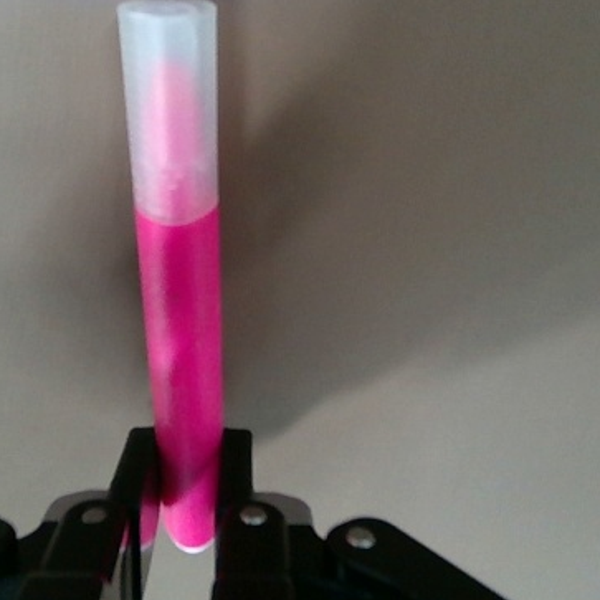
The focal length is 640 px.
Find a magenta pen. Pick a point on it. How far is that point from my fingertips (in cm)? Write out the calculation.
Where the fingertips would meet: at (193, 470), depth ≈ 16.4 cm
Magenta pen: at (167, 32), depth ≈ 10.0 cm
Ahead = object depth − fingertip depth = 10.0 − 16.4 = -6.4 cm
Right of the fingertips ≈ 0.0 cm
Down from the fingertips ≈ -9.2 cm
Straight-line distance = √(ahead² + right² + down²) = √((-6.4)² + 0.0² + (-9.2)²) = 11.2 cm
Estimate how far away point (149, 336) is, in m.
0.13
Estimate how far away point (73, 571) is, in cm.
9.8
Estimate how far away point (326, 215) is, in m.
0.13
